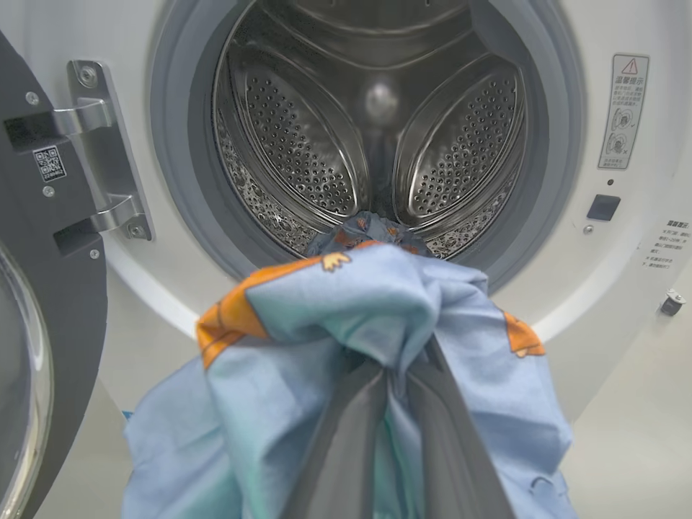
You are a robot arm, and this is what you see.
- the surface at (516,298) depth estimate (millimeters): 328
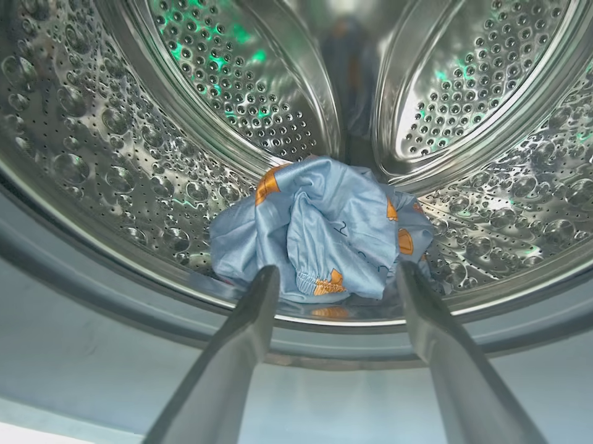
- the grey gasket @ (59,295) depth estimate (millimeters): 138
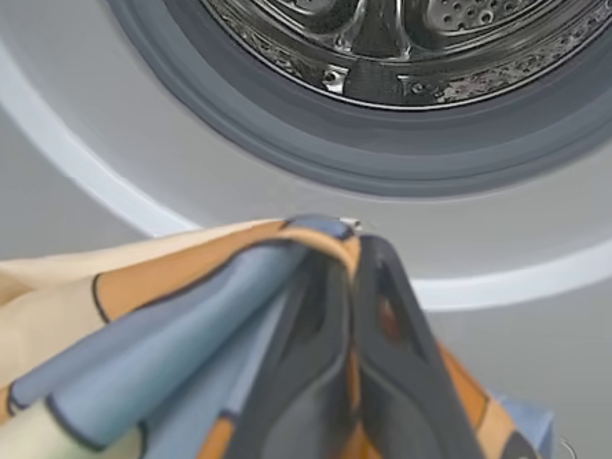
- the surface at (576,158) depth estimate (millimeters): 369
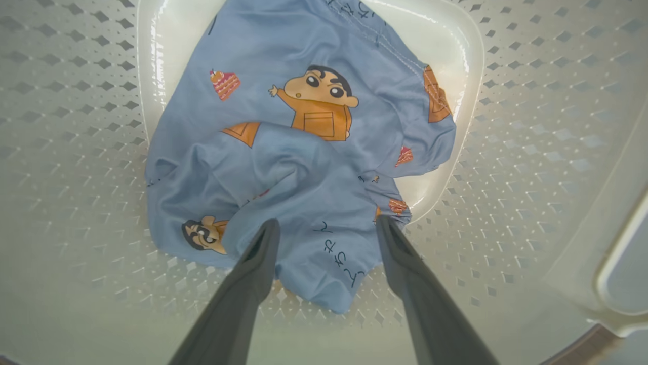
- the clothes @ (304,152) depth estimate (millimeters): 160
